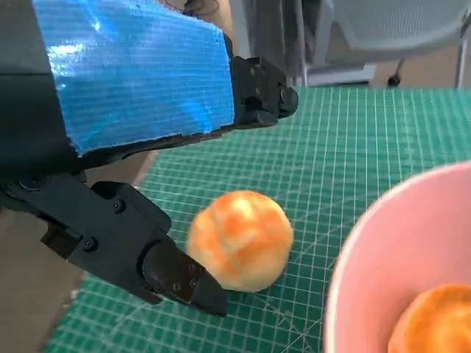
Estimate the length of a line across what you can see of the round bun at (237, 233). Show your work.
Actual span ≈ 6.8 cm
Edge pixels: (209, 205), (280, 275)
Span in pixels = √((280 - 209)² + (275 - 205)²) = 100 px
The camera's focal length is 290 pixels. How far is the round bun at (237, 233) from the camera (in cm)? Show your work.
Distance from the camera = focal length · actual span / span in pixels = 290 · 6.8 / 100 = 19.7 cm
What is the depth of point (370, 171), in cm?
25.9
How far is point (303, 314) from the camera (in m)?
0.20
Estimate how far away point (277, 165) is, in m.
0.28
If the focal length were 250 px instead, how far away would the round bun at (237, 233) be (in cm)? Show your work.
Distance from the camera = focal length · actual span / span in pixels = 250 · 6.8 / 100 = 17.0 cm
